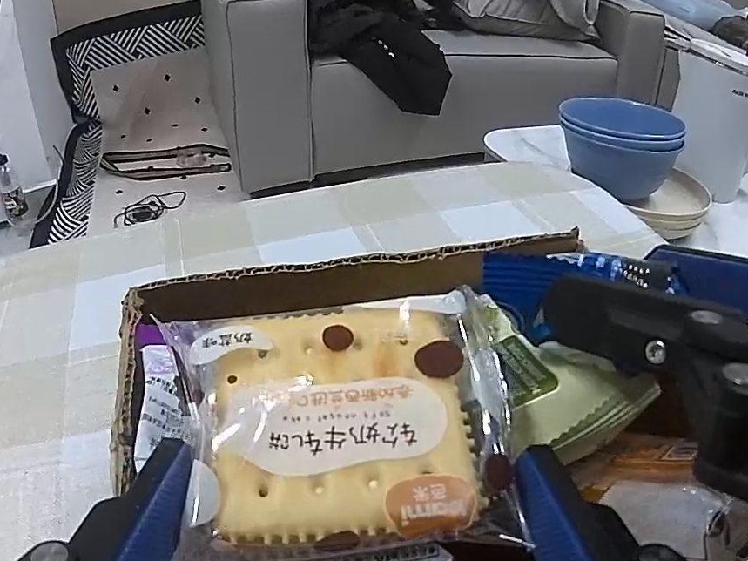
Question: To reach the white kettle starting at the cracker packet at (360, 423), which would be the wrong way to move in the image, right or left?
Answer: left

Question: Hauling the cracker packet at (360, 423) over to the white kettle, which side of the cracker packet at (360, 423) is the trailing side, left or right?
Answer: left

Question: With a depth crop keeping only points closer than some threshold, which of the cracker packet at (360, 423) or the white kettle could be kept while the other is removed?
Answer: the cracker packet

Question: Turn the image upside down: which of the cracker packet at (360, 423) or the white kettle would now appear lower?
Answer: the white kettle

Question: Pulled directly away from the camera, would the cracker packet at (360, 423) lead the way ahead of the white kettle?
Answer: no

